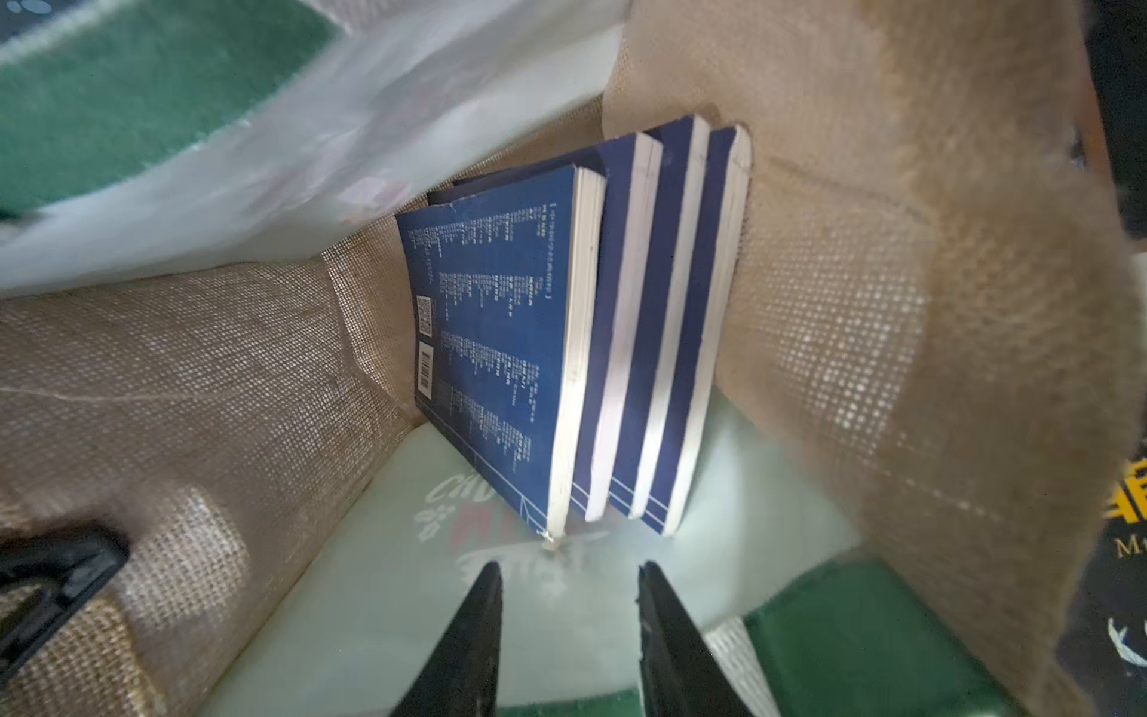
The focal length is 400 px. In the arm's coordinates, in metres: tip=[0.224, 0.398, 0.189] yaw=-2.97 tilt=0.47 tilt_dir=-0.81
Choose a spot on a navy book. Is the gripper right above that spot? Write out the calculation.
Navy book: pixel (499, 250)
Where the gripper would land: (616, 481)
Error right in the picture ≈ -0.053 m
Error up in the picture ≈ 0.086 m
Picture right, in the arm's axes = (cos(yaw), sin(yaw)) = (cos(-2.97), sin(-2.97)) = (-0.985, -0.171)
Picture up, in the arm's axes = (-sin(yaw), cos(yaw)) = (0.171, -0.985)
Move = error right × picture right + error up × picture up = -0.053 × (-0.985, -0.171) + 0.086 × (0.171, -0.985) = (0.067, -0.076) m
New position = tip + move = (0.224, 0.398) + (0.067, -0.076) = (0.291, 0.322) m
Length of the move = √(0.067² + (-0.076)²) = 0.101 m
Lined up (within 0.02 m)? 0.101 ≥ 0.02, so no
